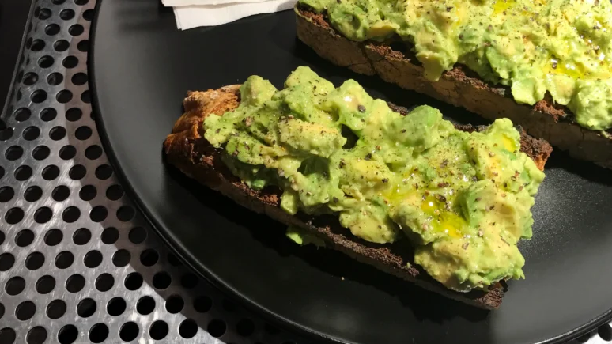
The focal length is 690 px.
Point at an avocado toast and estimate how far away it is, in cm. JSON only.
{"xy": [506, 47], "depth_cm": 29.5}
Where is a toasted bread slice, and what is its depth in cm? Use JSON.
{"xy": [267, 202], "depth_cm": 27.5}
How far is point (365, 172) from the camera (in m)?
0.258
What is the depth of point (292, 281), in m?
0.271
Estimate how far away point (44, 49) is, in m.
0.334
